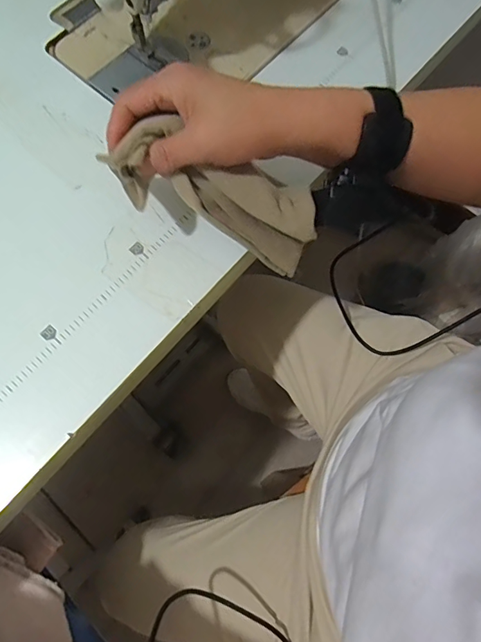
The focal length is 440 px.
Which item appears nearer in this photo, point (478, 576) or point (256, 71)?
point (478, 576)

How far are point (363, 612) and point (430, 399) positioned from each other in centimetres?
12.9

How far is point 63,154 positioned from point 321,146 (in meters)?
0.247

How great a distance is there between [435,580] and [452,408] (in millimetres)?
90

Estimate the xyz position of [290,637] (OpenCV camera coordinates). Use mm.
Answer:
(52, 328, 454)

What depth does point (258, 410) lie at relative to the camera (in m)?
1.019

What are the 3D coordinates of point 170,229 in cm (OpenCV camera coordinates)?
(-6.2, -8.1, 38.9)

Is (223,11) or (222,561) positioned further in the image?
(222,561)

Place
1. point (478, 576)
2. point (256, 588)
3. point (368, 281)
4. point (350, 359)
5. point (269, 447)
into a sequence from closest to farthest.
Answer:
point (478, 576) < point (256, 588) < point (350, 359) < point (368, 281) < point (269, 447)

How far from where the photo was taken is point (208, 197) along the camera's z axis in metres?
0.333

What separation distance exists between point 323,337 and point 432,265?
52.7cm

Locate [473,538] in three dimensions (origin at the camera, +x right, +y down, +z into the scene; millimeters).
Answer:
(111, 104, 209)

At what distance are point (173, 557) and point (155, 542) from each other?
0.034 m

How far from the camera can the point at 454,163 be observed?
32.3cm

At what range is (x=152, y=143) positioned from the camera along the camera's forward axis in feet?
0.988

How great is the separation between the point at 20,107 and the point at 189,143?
229mm

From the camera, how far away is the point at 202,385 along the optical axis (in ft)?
3.661

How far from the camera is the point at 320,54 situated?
1.478 ft

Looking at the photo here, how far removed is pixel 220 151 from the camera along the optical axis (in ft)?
0.964

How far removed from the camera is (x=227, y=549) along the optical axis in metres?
0.520

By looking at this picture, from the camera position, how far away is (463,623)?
195 mm

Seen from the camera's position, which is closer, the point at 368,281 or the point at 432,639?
the point at 432,639

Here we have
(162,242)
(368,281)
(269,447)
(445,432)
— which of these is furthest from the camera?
(269,447)
